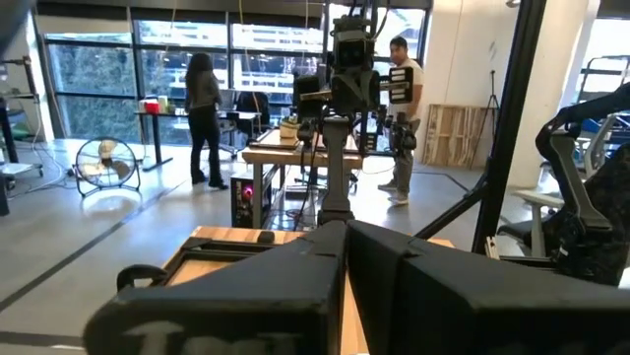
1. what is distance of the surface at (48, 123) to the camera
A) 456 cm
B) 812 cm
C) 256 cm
A
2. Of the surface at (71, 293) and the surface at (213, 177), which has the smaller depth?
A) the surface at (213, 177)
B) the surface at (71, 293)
B
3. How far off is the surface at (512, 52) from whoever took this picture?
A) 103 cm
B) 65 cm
B
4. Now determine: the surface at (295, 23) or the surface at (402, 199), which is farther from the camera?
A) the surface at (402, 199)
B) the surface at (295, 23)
B
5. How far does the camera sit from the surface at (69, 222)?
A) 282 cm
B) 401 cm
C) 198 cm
A
